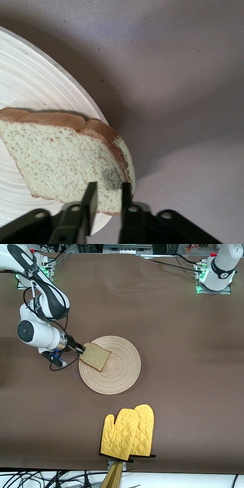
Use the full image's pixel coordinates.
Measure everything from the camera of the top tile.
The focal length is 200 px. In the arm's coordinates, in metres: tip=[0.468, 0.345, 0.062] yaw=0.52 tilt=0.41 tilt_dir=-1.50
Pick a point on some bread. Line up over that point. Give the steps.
Bread: at (64, 157)
Where the gripper would land: (112, 187)
Gap right in the image ≈ -0.047 m
Gap up in the image ≈ 0.019 m
Image right, in the arm's axes = (cos(yaw), sin(yaw)) = (cos(0.52), sin(0.52)) = (0.868, 0.497)
Image up, in the arm's axes = (-sin(yaw), cos(yaw)) = (-0.497, 0.868)
Move = gap right × image right + gap up × image up = -0.047 × (0.868, 0.497) + 0.019 × (-0.497, 0.868) = (-0.050, -0.007) m
New position = tip + move = (0.468, 0.345) + (-0.050, -0.007) = (0.418, 0.338) m
Distance to move = √((-0.050)² + (-0.007)²) = 0.050 m
Lined up before moving (within 0.02 m)? 0.050 ≥ 0.02, so no
